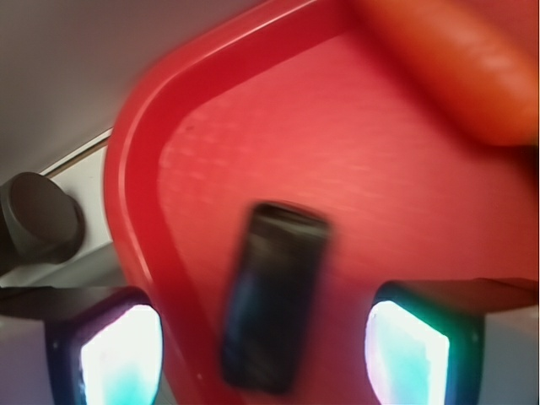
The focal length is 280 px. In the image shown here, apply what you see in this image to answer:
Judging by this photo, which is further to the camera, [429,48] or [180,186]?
[180,186]

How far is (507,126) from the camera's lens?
8.1 centimetres

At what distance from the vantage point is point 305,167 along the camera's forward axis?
0.112m

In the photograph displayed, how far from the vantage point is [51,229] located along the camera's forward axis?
11.2 cm

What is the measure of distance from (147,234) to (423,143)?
0.375ft

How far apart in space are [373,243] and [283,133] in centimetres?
5.6

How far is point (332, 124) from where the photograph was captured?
0.111 metres

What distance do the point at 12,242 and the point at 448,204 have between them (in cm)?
16.9

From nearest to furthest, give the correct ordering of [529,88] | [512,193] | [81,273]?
[529,88] → [512,193] → [81,273]

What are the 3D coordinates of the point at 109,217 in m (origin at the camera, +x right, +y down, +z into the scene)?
(-0.059, 0.004, 0.109)

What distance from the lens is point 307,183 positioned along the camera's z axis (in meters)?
0.111

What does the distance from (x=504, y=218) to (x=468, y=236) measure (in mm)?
16

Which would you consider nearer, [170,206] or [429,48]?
[429,48]

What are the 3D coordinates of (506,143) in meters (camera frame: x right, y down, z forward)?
(0.085, -0.021, 0.087)

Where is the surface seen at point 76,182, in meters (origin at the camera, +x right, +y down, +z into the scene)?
(-0.089, -0.012, 0.133)

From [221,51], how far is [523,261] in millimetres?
142

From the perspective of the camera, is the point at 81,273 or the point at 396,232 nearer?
the point at 396,232

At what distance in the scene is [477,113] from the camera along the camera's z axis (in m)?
0.086

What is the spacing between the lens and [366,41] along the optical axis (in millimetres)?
111

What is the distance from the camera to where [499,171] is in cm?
9.8

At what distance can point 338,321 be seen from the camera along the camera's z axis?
0.345ft

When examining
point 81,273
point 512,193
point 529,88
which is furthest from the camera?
point 81,273
